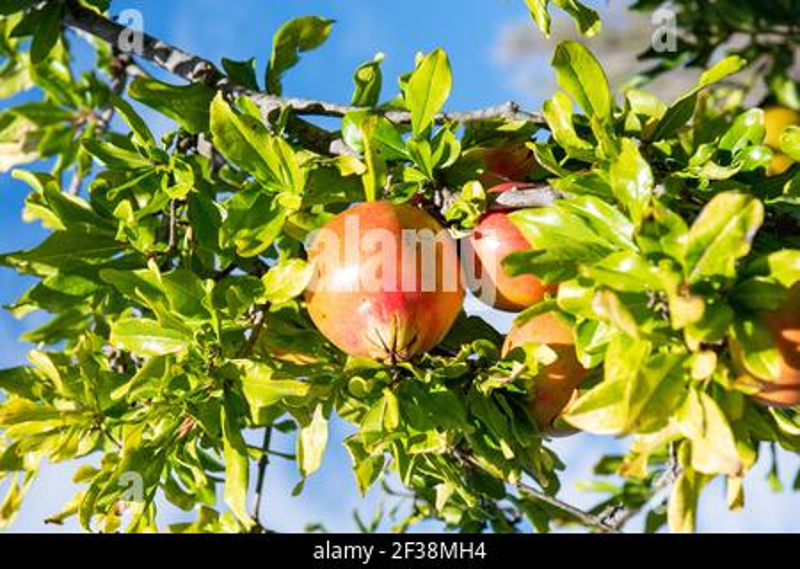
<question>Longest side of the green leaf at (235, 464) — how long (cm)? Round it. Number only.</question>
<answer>6</answer>
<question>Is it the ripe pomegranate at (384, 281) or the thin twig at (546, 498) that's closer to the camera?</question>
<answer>ripe pomegranate</answer>
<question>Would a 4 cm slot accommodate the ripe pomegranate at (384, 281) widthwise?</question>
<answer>no</answer>
